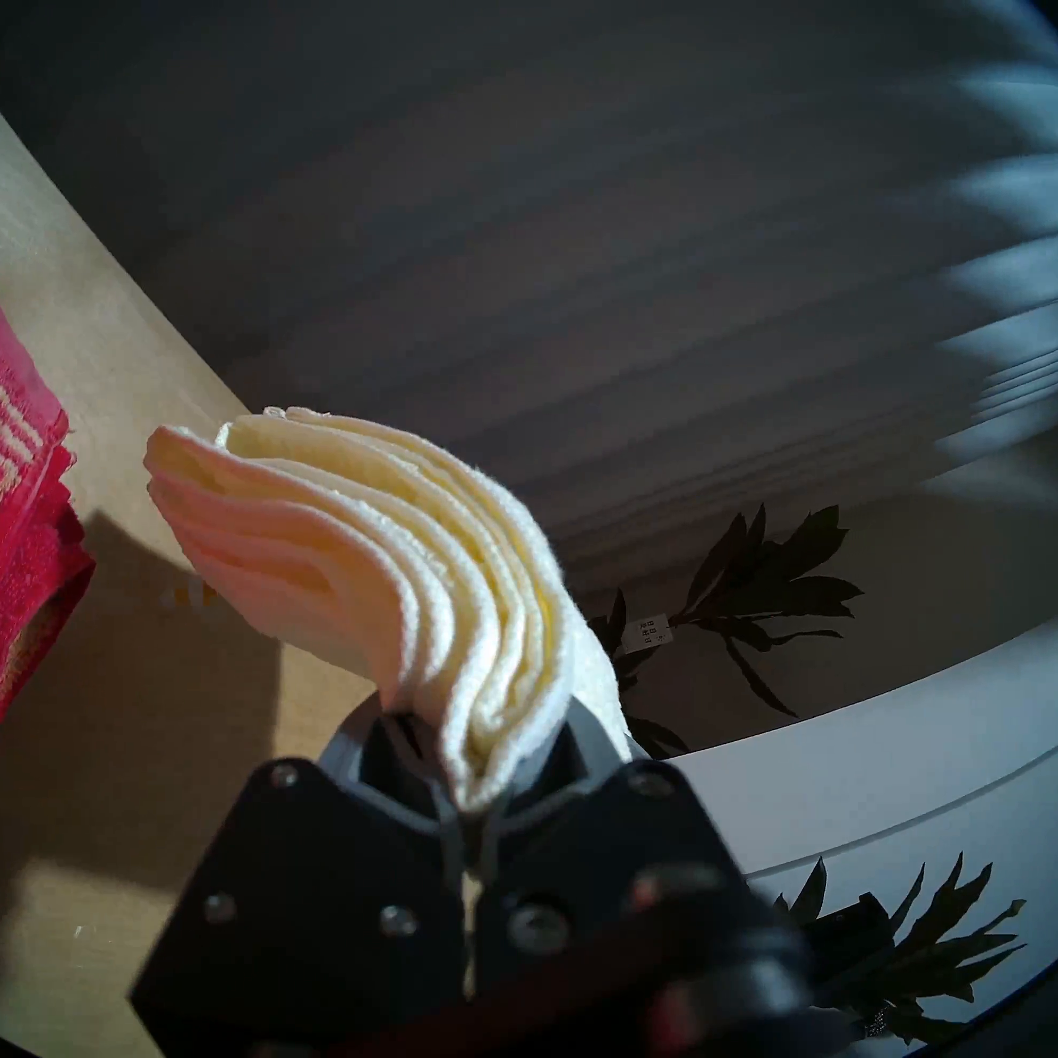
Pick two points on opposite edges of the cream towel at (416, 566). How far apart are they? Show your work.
Actual size ≈ 5.9 cm
Edges: (332, 662), (492, 481)
Size in pixels = √((492 - 332)² + (662 - 481)²) = 242 px
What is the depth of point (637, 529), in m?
1.413
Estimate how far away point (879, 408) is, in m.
1.195
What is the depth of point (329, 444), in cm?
12.7
